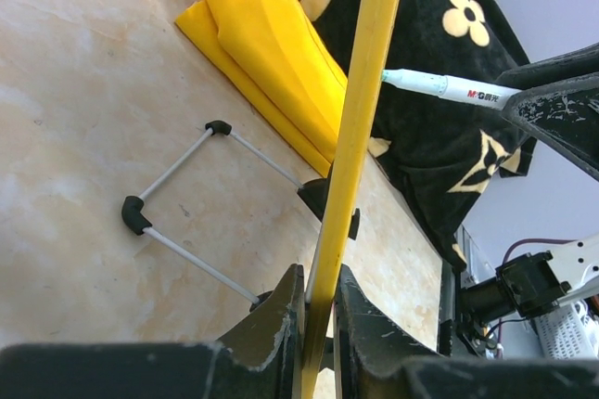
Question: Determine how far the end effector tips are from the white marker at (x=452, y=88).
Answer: 10.3 cm.

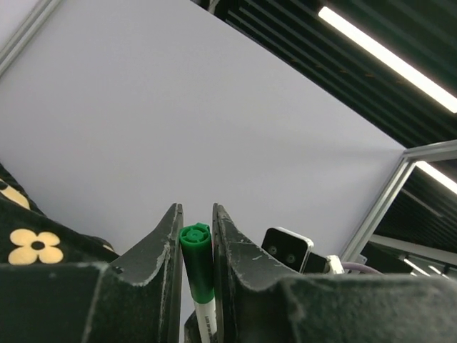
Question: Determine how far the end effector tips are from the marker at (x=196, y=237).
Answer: 3.1 cm.

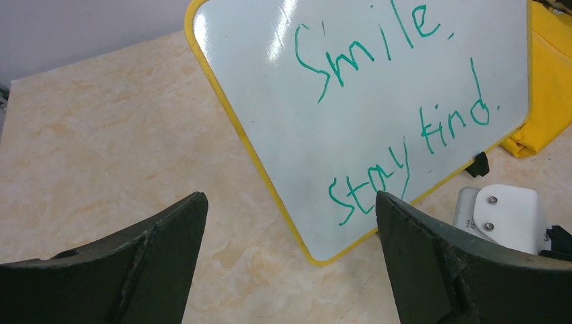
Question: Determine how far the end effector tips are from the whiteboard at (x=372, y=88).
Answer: 17.1 cm.

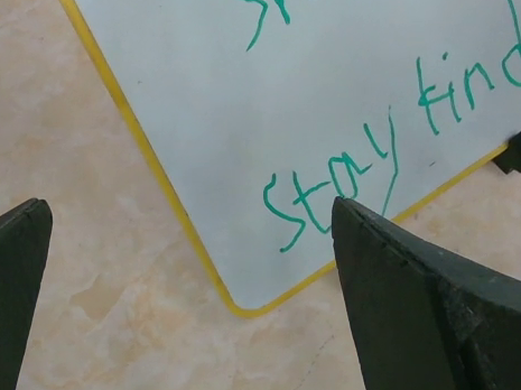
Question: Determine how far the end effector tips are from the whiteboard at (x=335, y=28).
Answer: 17.2 cm.

